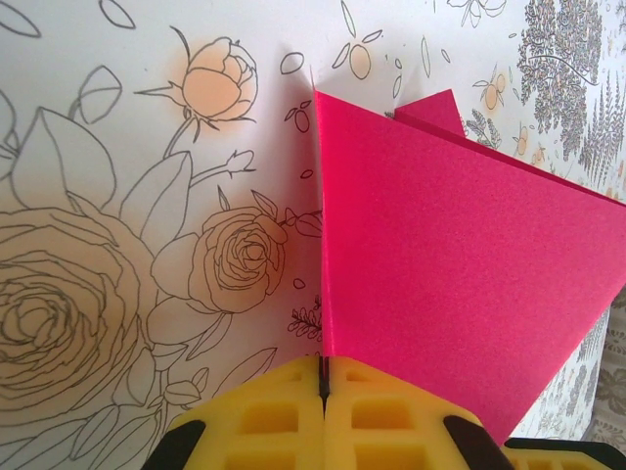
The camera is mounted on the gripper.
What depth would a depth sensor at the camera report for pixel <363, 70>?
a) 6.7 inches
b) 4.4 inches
b
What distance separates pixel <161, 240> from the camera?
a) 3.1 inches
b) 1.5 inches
a
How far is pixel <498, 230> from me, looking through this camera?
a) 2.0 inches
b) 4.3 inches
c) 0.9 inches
b
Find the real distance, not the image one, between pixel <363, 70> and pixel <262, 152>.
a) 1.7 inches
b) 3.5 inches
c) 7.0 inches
a
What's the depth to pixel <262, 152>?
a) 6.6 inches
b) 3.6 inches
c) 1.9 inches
b
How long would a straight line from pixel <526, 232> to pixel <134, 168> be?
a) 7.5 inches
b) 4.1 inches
b
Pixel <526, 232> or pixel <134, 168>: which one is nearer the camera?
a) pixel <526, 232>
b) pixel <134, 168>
b
